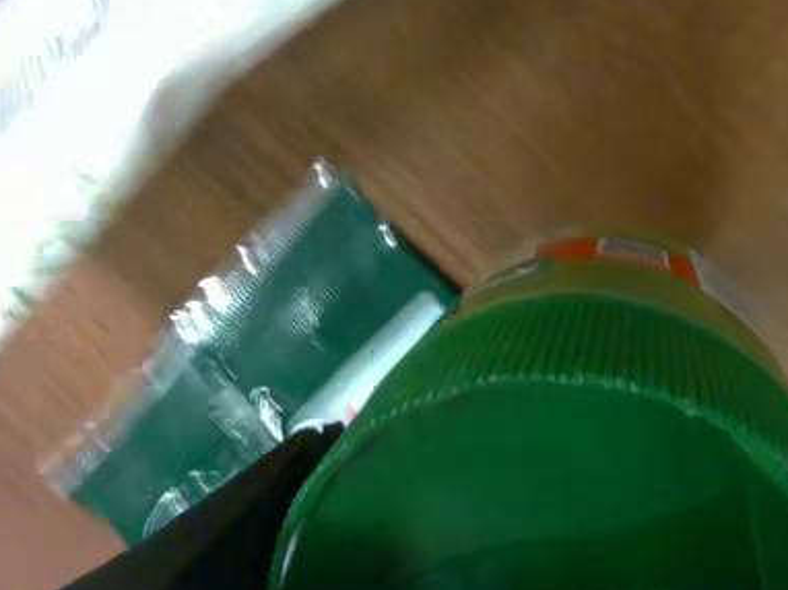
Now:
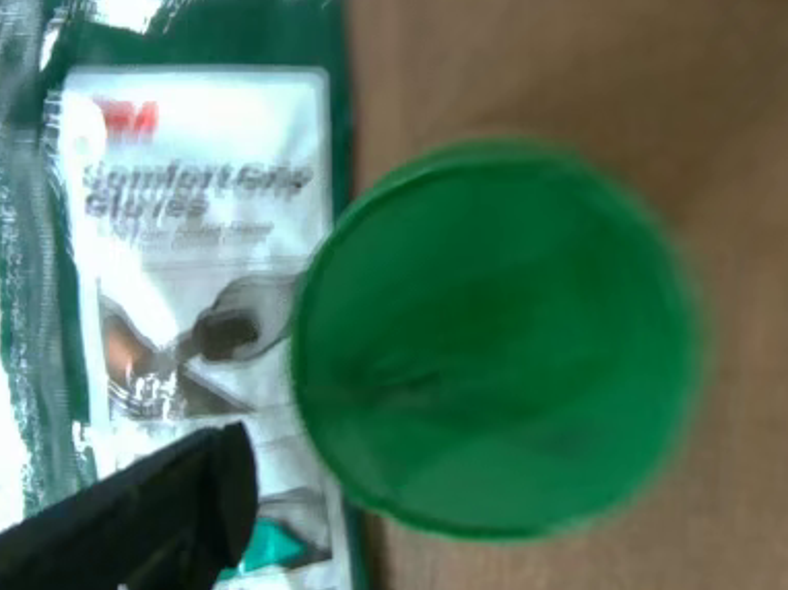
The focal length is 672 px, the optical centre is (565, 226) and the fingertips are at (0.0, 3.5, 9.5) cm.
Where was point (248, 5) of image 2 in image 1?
[347, 292]
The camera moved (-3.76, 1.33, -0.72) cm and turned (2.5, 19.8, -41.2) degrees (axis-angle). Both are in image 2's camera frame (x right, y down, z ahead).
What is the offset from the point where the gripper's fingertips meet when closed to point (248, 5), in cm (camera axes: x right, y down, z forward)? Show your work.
Same point in image 1: (347, 292)
Lens distortion: small
Without the rotation = (347, 292) rotated by (-2.5, -19.8, 41.2) degrees = (69, 51)
Disparity in x = 69 - 248 = -179 px
Pixels from centre = 69 - 565 = -496 px
Depth = (focal length * move right - pixels from centre * move ahead) / disparity = (672 * (-3.76) - (-496) * (-0.72)) / (-179) = (-2526.72 - 357.12) / (-179) = -2883.84 / (-179) = 16.1 cm
Right of the camera = (x - centre x) * depth / focal length = (248 - 565) * 16.1 / 672 = -7.6 cm
Down from the camera = (y - centre y) * depth / focal length = (5 - 226) * 16.1 / 672 = -5.3 cm
Offset = (right, down, depth) - fingertips = (-7.6, -5.3, 16.1) - (0.0, 3.5, 9.5) = (-7.6, -8.8, 6.6) cm
Is that point where the fingertips would close? no
